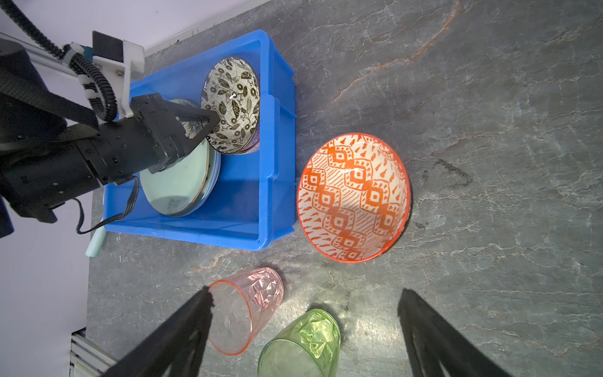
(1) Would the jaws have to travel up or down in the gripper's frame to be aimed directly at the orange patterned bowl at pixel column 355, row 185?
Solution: It's down in the gripper's frame.
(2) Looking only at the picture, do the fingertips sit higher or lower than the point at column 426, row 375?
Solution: The fingertips are higher in the picture.
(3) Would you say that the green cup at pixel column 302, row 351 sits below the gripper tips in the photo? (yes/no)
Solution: Yes.
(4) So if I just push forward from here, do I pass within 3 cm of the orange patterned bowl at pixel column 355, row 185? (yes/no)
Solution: No
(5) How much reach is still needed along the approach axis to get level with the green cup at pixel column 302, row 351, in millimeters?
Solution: About 60 mm, forward only.
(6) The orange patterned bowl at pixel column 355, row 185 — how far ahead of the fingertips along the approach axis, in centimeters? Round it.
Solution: The orange patterned bowl at pixel column 355, row 185: 16 cm.
